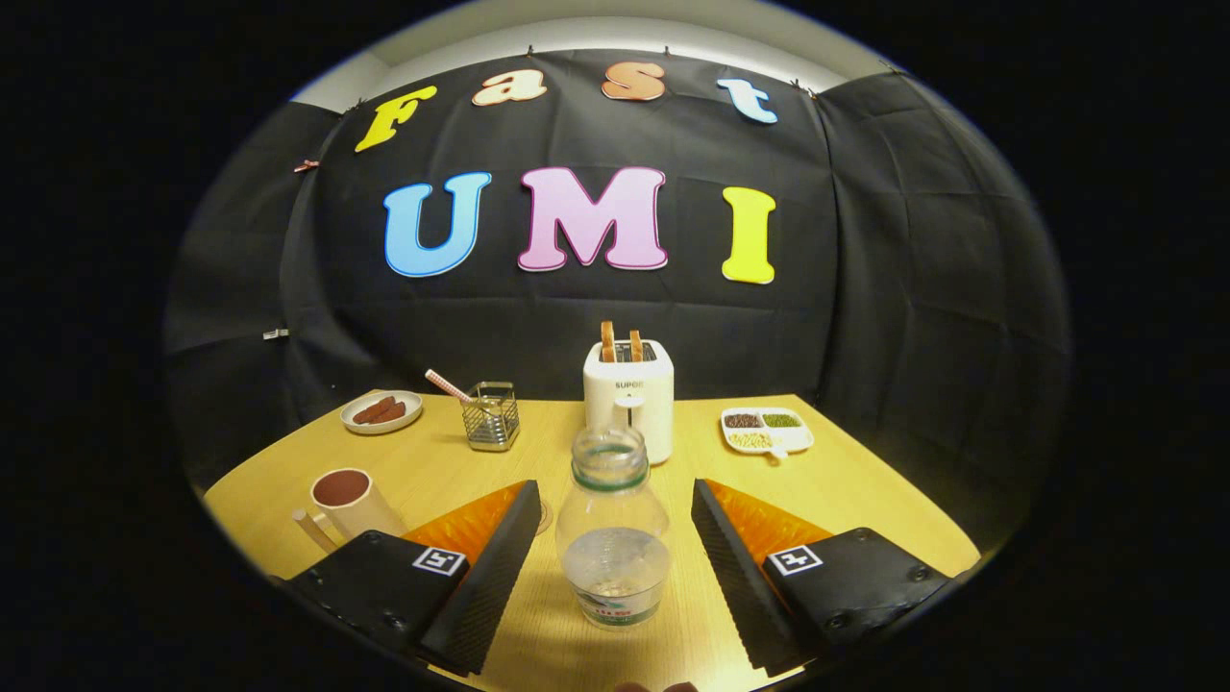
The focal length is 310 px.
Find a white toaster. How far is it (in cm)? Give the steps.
Pixel: (629, 387)
Edge pixels: (584, 402), (673, 402)
Size in the image = 673 - 584 = 89 px
Actual size ~ 11.5 cm
Depth = focal length * actual size / size in the image = 310 * 11.5 / 89 = 40.1 cm
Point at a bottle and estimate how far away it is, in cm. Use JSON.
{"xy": [612, 522], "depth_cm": 12.6}
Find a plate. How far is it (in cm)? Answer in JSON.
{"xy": [404, 397], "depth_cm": 60.5}
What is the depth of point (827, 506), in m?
0.29
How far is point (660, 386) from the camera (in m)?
0.40
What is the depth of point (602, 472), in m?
0.12
